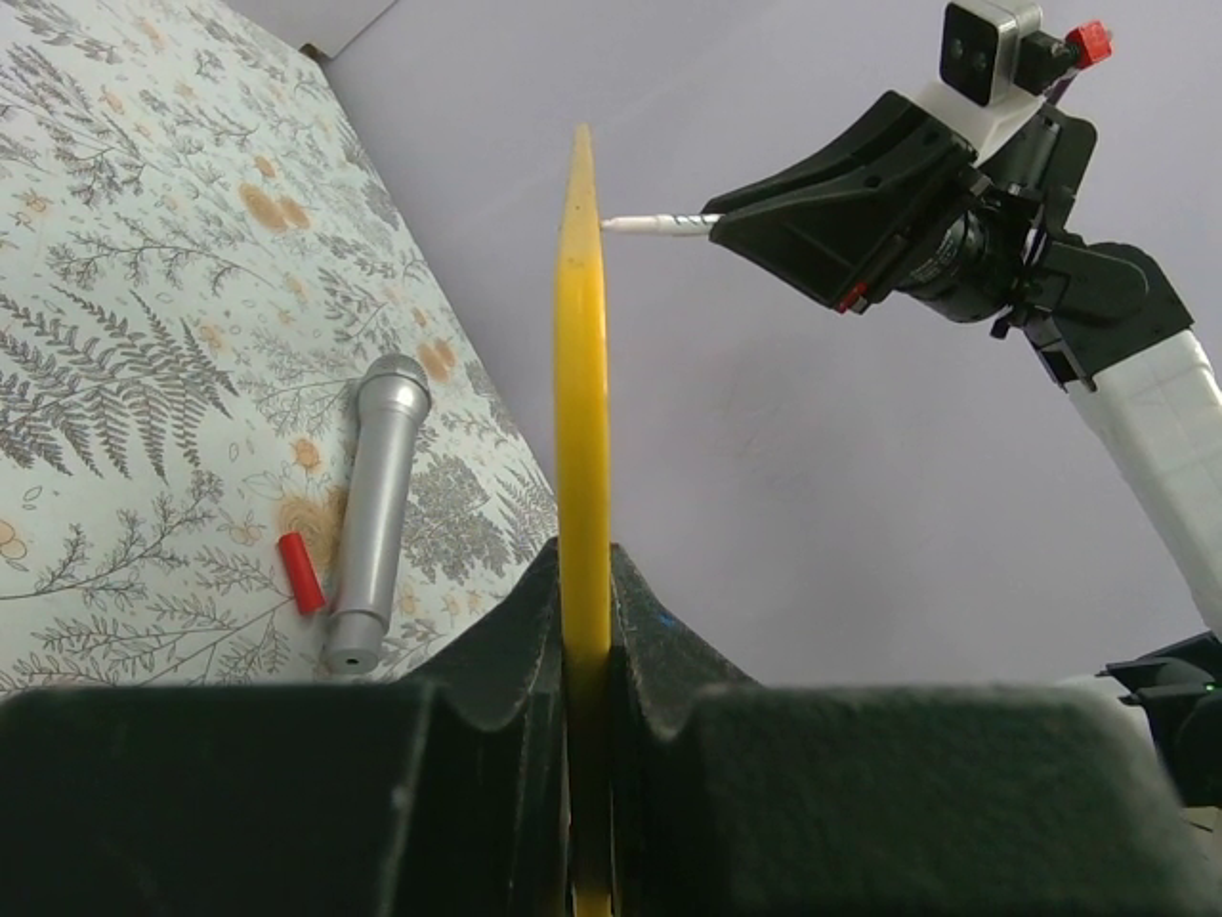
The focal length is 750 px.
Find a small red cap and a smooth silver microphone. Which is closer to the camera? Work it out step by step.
Small red cap: at (308, 593), depth ≈ 36.8 cm
Smooth silver microphone: at (392, 392), depth ≈ 48.4 cm
Comparison: 36.8 < 48.4
Closer: small red cap
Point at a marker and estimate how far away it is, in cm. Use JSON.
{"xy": [663, 224], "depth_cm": 35.9}
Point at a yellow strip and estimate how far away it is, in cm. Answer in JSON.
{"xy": [583, 453], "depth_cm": 8.5}
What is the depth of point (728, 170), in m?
0.720
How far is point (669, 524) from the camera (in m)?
0.763
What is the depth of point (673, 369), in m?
0.751
